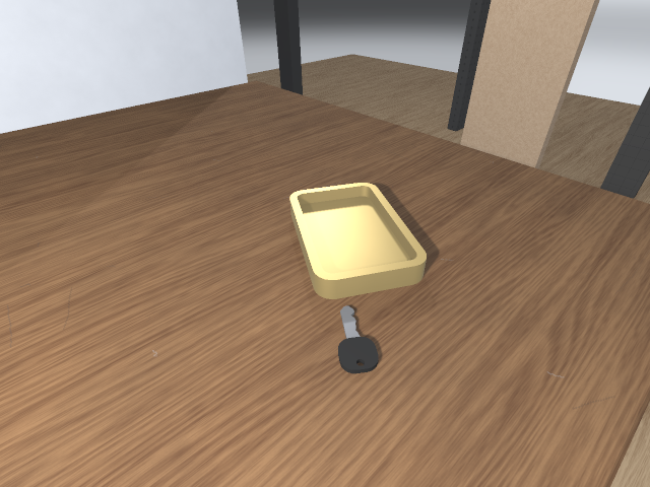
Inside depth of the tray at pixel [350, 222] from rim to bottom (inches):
0.4 inches
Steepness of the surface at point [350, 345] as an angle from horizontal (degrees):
0°
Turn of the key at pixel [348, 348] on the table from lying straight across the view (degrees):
82°
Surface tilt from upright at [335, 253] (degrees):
90°
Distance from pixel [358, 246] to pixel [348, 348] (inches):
3.3 inches
